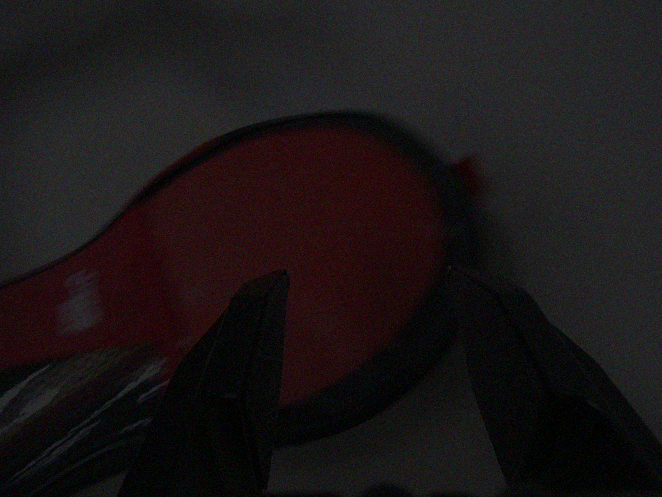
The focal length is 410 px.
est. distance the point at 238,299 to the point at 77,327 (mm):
175
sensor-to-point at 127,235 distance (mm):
224
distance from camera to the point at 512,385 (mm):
70
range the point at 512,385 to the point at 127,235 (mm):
211
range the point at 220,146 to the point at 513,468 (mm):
213
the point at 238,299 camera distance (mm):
78
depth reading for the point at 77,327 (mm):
209
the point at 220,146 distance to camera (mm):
236
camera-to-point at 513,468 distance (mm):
70
